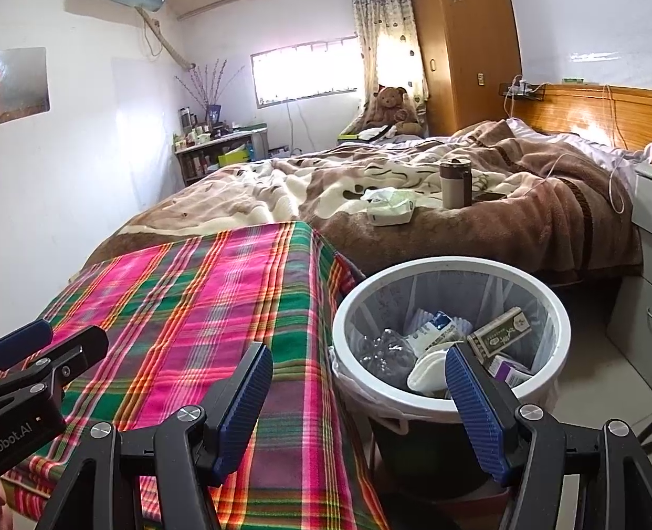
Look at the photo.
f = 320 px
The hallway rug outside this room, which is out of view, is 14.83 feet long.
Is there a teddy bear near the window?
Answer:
Yes, a brown teddy bear is sitting near the window.
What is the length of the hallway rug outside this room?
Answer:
The hallway rug is 14.83 feet long.
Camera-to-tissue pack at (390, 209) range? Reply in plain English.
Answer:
Relative to the camera, the tissue pack at (390, 209) sits at a depth of 69.8 cm.
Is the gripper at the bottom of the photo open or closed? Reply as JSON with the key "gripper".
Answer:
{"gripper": "open"}
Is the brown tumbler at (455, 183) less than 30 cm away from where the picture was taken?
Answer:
No.
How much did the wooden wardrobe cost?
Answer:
Can't tell from the photo.
